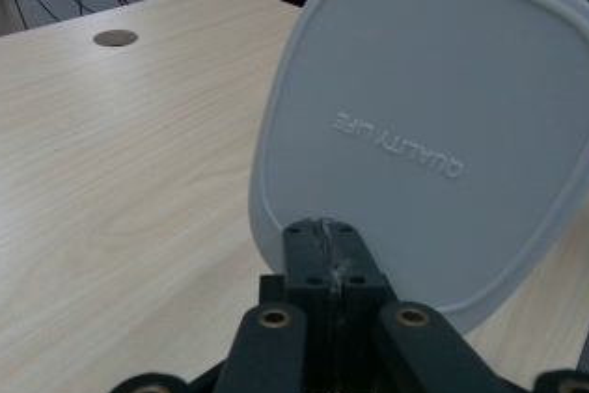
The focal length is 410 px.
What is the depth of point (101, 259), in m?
0.239
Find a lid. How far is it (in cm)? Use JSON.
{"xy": [446, 110], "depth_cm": 10.1}
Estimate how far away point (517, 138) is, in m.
0.093
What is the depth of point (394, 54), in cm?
10.7
